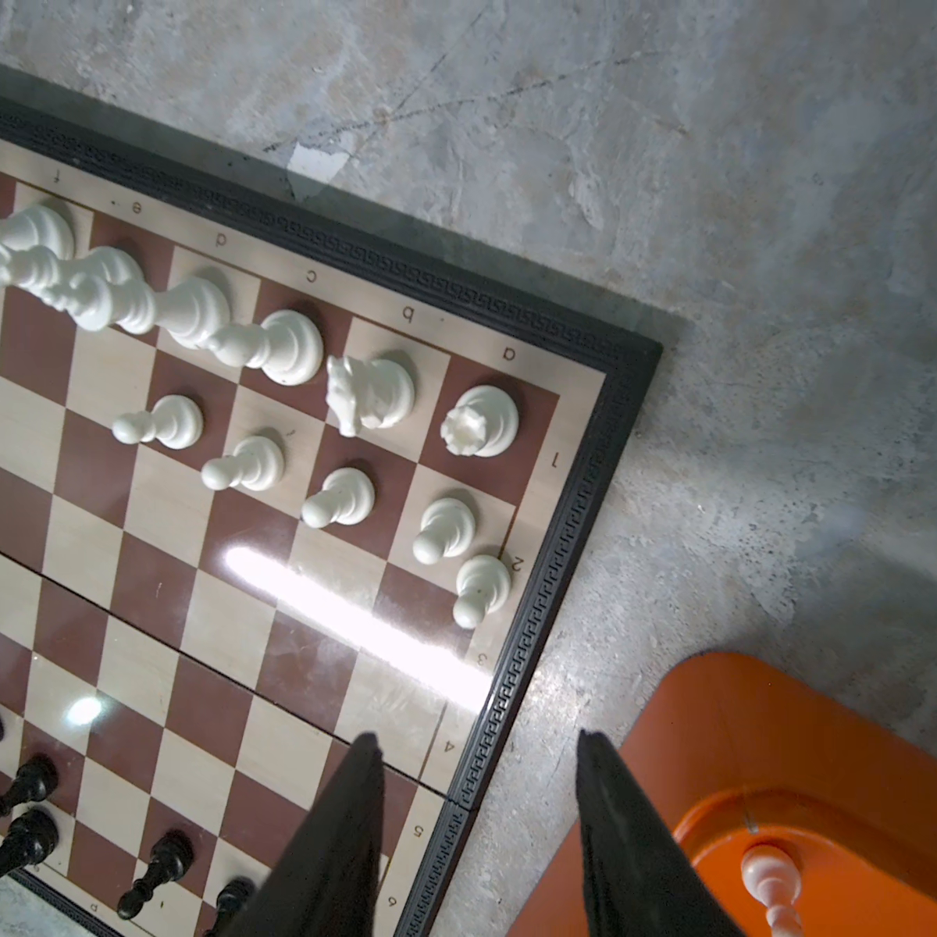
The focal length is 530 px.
Q1. How far is the white pawn at (482, 588) from where the picture was taken (centimeters)? Format: JSON
A1. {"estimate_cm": 15.2}

Q2. Relative to my fingertips, how far to the side is the white pawn at (482, 588) (centimeters)? Format: JSON Use signs: + is left.
A2. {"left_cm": -0.4}

